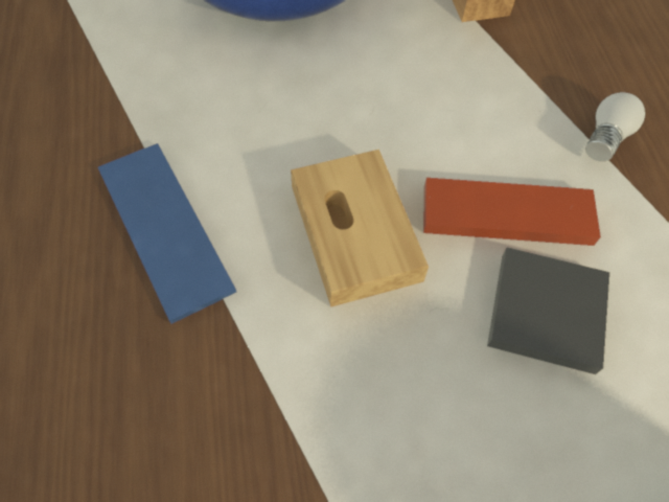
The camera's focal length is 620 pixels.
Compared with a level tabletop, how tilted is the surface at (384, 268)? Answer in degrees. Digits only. 0
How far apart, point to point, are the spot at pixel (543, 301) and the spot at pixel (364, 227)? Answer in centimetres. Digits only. 9
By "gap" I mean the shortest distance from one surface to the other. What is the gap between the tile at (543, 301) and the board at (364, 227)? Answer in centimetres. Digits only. 3
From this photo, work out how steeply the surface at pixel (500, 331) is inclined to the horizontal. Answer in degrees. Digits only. 0
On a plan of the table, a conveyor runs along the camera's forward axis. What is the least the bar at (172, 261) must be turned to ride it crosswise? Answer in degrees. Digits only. 61
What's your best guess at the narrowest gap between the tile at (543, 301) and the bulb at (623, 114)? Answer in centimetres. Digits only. 6
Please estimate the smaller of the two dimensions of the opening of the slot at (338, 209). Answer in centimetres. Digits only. 1
